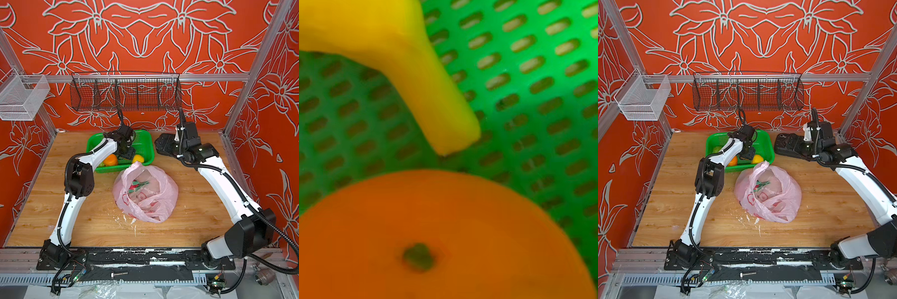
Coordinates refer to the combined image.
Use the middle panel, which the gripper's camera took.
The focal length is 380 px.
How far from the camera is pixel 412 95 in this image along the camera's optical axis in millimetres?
98

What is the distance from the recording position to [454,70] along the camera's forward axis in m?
0.11

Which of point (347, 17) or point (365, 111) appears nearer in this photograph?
point (347, 17)

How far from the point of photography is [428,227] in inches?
3.13

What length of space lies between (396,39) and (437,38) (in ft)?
0.09

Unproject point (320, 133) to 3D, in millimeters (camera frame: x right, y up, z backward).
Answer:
(-41, 5, -117)

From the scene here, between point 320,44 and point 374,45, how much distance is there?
14mm

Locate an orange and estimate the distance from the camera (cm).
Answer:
(424, 226), 7.9 cm

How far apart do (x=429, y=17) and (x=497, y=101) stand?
0.03 meters

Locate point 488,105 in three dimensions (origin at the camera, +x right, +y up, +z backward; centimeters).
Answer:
(1.2, 1.3, -11.6)

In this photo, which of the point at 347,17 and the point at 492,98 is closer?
the point at 347,17

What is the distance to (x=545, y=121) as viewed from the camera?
11.7 cm

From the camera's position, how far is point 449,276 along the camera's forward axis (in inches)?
2.85

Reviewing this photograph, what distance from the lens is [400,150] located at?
0.387 feet

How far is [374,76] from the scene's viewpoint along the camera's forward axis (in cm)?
11.4

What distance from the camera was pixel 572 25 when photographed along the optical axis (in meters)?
0.11

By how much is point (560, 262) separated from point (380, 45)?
0.06 meters
